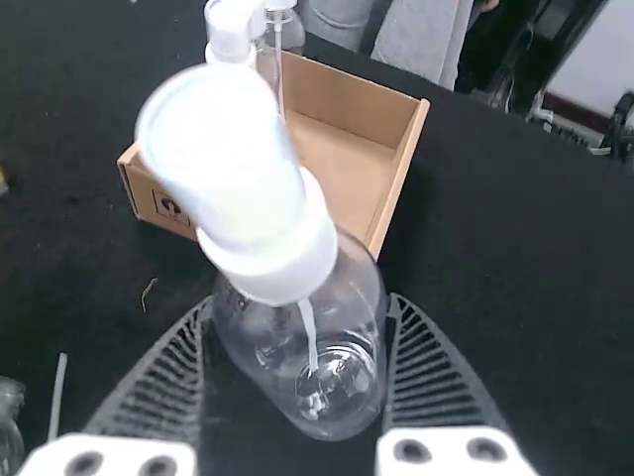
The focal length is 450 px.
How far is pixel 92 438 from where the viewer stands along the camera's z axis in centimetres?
7.9

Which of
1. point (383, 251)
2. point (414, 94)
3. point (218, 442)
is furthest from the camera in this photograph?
point (414, 94)

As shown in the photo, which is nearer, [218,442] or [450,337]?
[218,442]

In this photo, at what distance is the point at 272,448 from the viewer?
0.741ft

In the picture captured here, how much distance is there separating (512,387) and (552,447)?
0.035 meters

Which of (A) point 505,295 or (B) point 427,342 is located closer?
(B) point 427,342

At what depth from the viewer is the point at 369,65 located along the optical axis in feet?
1.327

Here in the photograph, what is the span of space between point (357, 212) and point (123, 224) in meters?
0.152

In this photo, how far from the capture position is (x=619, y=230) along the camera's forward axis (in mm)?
334

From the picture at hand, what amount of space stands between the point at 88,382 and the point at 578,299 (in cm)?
29.8

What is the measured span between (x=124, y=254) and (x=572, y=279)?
29.1cm

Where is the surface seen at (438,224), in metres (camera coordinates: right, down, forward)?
(0.089, -0.006, 0.316)

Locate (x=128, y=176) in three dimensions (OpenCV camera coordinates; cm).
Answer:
(-10.4, -3.2, 25.6)

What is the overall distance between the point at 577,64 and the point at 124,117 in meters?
1.297

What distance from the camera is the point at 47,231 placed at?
0.273 meters

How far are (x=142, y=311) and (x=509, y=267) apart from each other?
235 millimetres

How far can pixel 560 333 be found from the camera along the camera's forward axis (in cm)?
28.2

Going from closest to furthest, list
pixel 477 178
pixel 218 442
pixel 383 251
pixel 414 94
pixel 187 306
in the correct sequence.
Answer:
pixel 218 442 < pixel 187 306 < pixel 383 251 < pixel 477 178 < pixel 414 94

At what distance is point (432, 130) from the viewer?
0.368 metres

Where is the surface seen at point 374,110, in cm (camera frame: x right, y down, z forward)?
(4.7, -8.9, 32.9)

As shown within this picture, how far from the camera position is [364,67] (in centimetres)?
40.3

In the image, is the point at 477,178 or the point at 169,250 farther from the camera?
the point at 477,178

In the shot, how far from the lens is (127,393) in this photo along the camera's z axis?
3.59 inches
